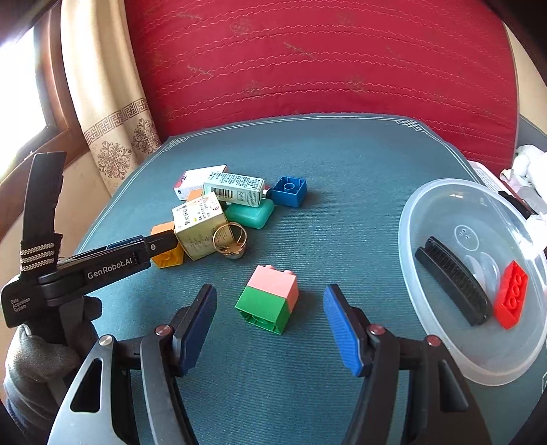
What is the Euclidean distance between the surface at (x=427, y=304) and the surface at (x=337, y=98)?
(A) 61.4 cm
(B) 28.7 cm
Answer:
A
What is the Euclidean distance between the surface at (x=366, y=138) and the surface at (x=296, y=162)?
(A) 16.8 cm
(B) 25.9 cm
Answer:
A
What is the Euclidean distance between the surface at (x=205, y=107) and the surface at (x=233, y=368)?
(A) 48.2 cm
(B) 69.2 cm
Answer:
B
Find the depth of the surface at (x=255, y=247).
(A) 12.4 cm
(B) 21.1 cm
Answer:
B
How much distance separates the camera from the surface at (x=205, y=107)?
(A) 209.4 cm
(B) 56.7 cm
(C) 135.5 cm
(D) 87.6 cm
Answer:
B
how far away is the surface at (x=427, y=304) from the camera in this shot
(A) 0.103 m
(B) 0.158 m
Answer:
A
